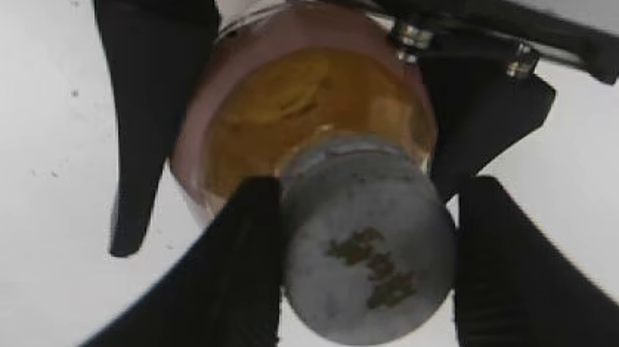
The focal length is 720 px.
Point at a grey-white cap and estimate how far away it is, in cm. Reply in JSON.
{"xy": [370, 226], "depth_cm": 10.8}
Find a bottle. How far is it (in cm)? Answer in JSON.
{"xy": [308, 101], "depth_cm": 14.5}
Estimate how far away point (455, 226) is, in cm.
11.4
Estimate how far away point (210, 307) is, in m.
0.080
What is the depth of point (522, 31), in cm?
16.9
